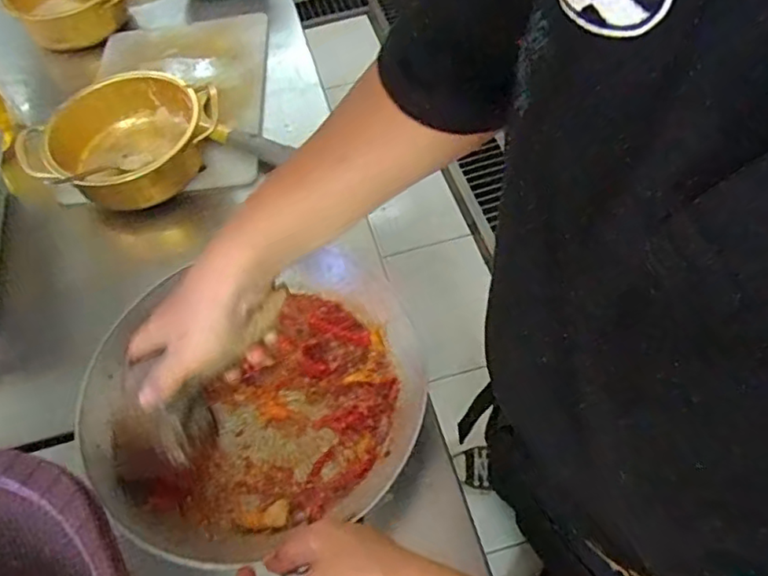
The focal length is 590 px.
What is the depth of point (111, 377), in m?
0.449
